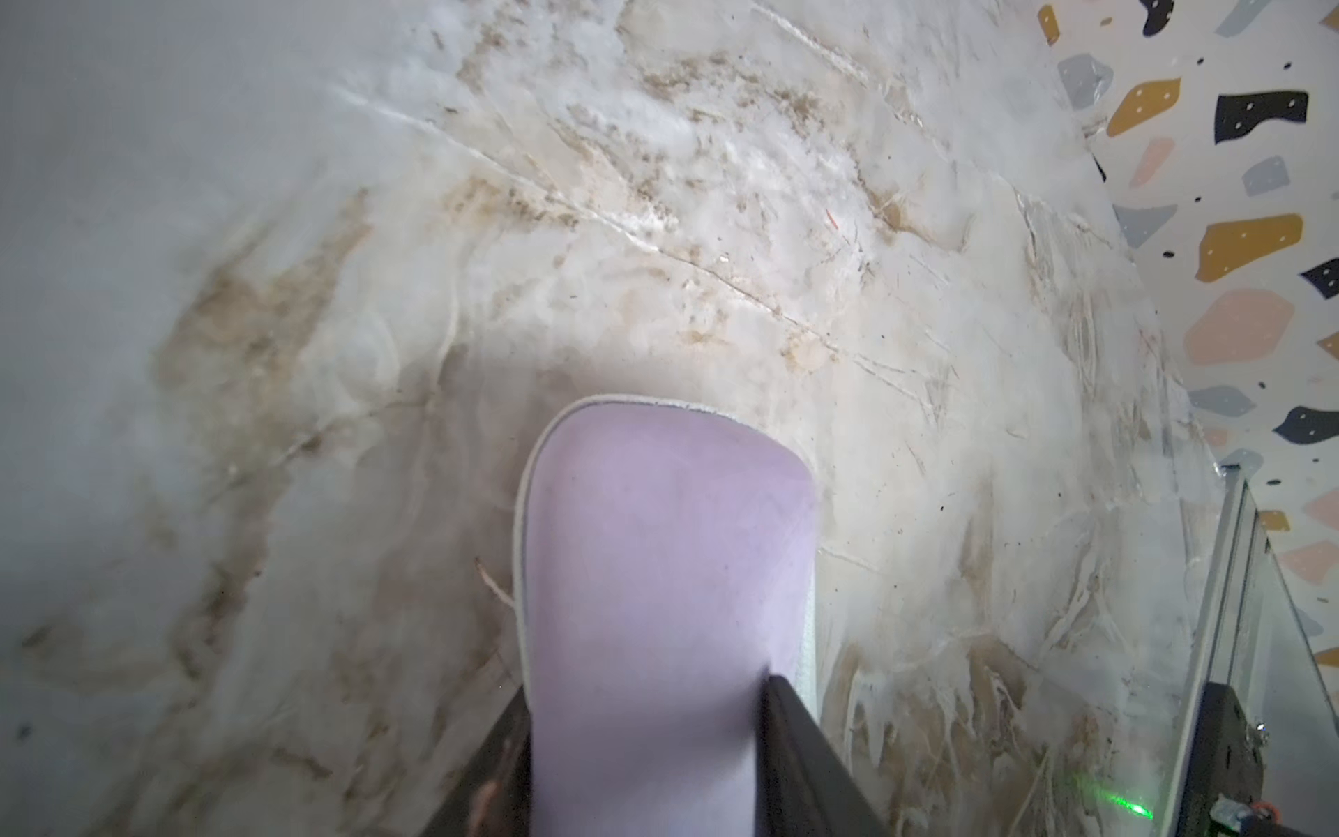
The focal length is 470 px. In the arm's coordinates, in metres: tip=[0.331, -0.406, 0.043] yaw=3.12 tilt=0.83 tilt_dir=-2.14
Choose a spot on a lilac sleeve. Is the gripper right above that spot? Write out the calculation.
Lilac sleeve: pixel (667, 552)
Going straight down, the gripper lands at: (661, 700)
Gap right in the image ≈ -0.009 m
Gap up in the image ≈ 0.028 m
Image right, in the arm's axes = (cos(yaw), sin(yaw)) = (cos(3.12), sin(3.12)) = (-1.000, 0.022)
Image up, in the arm's axes = (-sin(yaw), cos(yaw)) = (-0.022, -1.000)
Move = gap right * image right + gap up * image up = -0.009 * (-1.000, 0.022) + 0.028 * (-0.022, -1.000) = (0.008, -0.028) m
Target = tip + move = (0.331, -0.406) + (0.008, -0.028) = (0.339, -0.434) m
Distance to move = sqrt(0.008^2 + (-0.028)^2) = 0.029 m
Lined up (within 0.02 m)? 0.029 >= 0.02, so no
